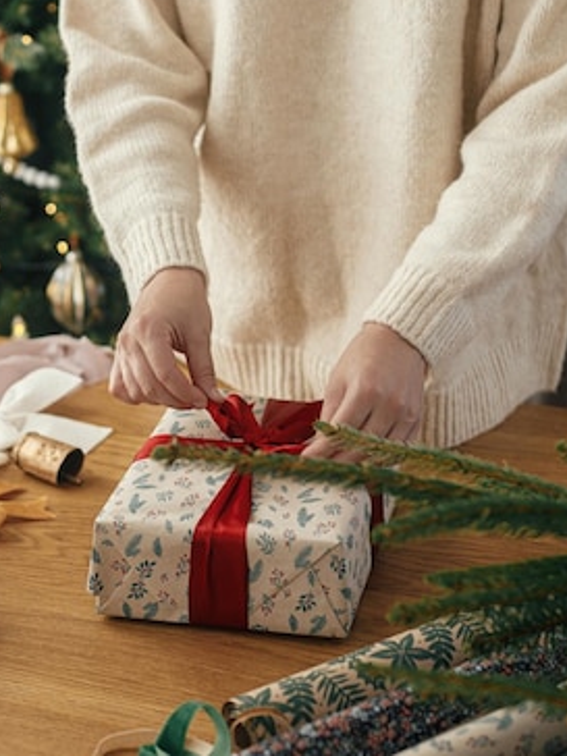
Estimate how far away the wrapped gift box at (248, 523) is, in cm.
106.4
